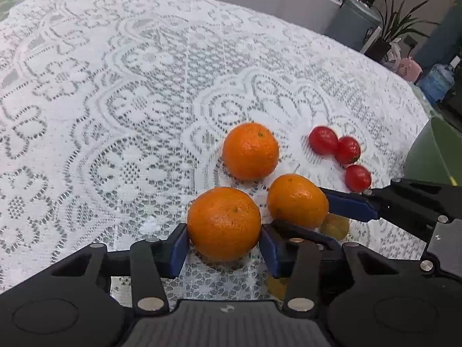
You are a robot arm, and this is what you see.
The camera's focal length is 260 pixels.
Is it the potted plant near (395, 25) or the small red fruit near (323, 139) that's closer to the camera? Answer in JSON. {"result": "small red fruit"}
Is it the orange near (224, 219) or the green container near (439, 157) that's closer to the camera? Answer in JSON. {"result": "orange"}
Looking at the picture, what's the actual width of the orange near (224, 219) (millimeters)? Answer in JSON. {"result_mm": 43}
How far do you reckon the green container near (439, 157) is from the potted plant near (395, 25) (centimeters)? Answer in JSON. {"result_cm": 188}
